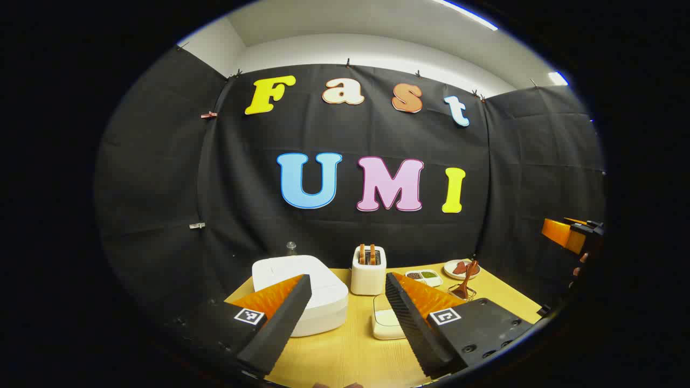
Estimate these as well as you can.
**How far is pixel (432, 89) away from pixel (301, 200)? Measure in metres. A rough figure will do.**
About 1.18 metres

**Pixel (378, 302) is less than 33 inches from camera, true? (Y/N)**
Y

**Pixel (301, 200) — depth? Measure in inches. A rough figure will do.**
About 33 inches

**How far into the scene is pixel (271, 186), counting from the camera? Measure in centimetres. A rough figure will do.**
About 84 centimetres

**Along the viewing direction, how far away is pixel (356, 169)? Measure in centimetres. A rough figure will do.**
About 85 centimetres

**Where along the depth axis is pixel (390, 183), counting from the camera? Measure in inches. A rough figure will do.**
About 34 inches

